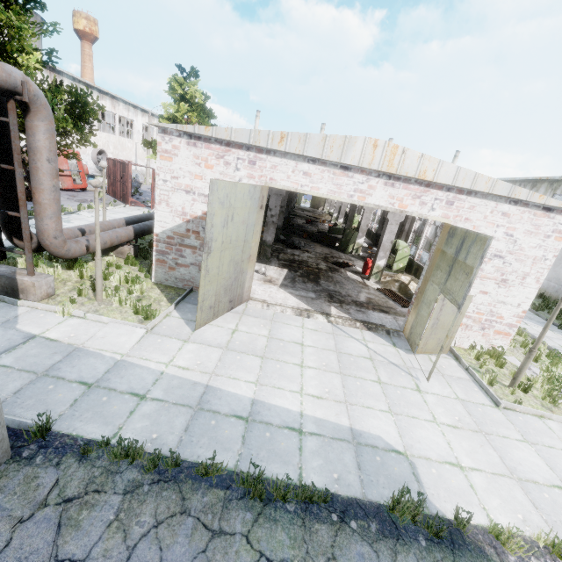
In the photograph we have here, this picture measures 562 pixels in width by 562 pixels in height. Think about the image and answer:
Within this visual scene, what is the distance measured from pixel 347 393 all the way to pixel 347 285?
768 centimetres

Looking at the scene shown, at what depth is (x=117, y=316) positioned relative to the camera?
7.56 m

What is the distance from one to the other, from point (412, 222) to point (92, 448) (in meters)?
20.2

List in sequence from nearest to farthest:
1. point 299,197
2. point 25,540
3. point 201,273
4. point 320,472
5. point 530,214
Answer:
point 25,540 < point 320,472 < point 201,273 < point 530,214 < point 299,197

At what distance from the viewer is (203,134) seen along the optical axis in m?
8.14

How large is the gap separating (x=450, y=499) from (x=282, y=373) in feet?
12.1

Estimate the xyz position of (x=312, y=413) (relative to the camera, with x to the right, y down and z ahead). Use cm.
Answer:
(63, 267, 568)

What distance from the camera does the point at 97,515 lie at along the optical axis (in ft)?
11.4

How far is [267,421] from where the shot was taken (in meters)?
5.27

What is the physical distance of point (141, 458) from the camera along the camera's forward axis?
4137 millimetres

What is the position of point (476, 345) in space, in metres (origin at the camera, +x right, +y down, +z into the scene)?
(6.71, 2.22, 9.65)

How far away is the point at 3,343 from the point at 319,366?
691 centimetres

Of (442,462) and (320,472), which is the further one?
(442,462)

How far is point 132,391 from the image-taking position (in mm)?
5332

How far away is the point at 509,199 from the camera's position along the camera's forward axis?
323 inches

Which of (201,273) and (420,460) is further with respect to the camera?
(201,273)

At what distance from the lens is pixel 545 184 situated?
21156mm

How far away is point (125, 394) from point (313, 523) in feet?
12.5

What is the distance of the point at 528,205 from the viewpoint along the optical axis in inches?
323

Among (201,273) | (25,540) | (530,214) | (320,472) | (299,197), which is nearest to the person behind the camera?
(25,540)

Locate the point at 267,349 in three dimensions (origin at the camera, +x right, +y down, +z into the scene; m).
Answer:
(-0.36, 1.83, 7.45)

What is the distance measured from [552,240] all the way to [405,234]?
11601 mm
